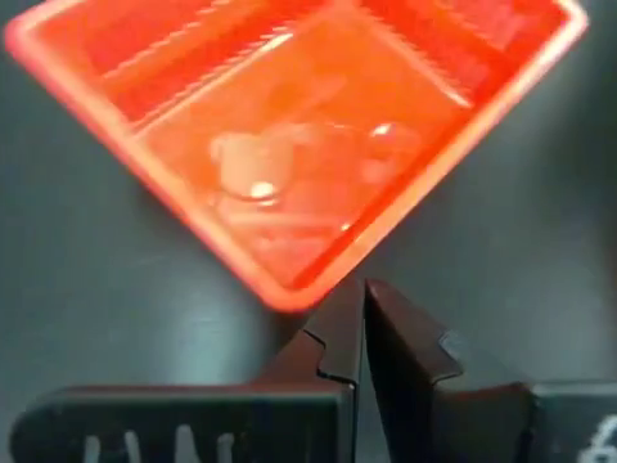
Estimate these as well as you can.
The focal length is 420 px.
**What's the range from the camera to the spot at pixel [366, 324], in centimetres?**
9.2

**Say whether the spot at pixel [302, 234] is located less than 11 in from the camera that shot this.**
yes

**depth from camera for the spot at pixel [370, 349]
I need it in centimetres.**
9.4

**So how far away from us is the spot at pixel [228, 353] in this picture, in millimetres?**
145

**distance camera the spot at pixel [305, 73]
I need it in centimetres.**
19.2

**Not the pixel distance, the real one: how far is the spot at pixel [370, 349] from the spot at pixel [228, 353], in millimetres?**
67

